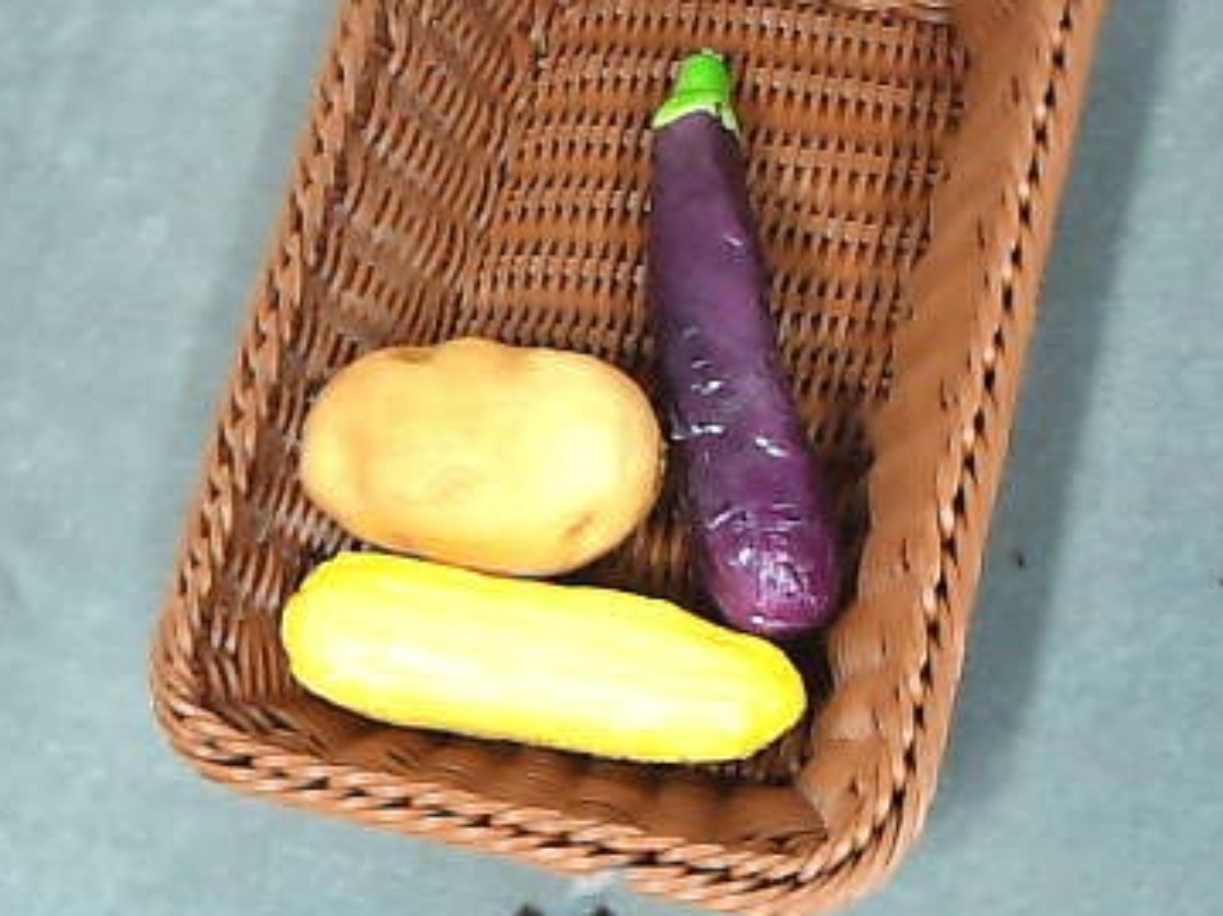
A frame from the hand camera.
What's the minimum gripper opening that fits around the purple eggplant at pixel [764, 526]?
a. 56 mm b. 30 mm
b

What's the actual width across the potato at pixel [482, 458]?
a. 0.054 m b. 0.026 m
a

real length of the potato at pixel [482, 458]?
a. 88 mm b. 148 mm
a

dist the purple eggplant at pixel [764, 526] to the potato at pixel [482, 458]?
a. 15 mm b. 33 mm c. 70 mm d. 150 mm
c

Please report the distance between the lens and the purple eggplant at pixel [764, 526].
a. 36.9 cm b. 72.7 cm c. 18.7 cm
a

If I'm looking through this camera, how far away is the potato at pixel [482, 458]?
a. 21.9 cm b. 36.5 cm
b

